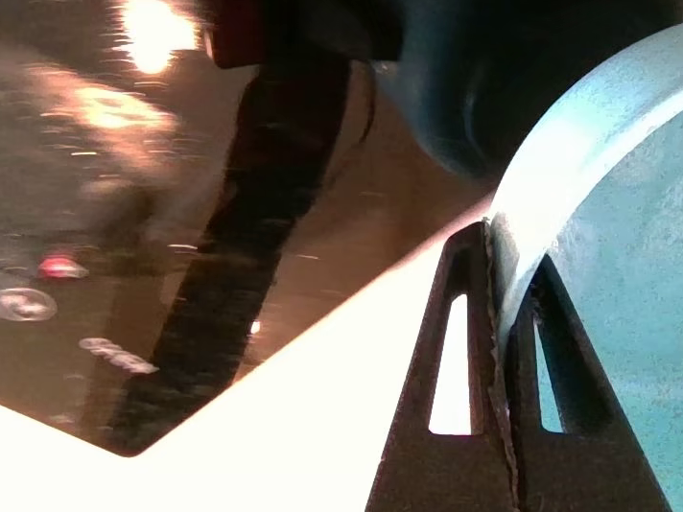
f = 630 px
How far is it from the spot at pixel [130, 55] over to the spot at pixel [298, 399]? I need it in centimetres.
approx 13.2 centimetres
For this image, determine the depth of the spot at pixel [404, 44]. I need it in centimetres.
Close to 15.7 centimetres.
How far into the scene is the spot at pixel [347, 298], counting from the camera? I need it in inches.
That's 8.1 inches.
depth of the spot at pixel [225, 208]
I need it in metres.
It's roughly 0.182 metres from the lens.
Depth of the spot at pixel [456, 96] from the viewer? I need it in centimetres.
16.6 centimetres or so.
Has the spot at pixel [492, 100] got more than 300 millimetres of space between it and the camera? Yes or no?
no
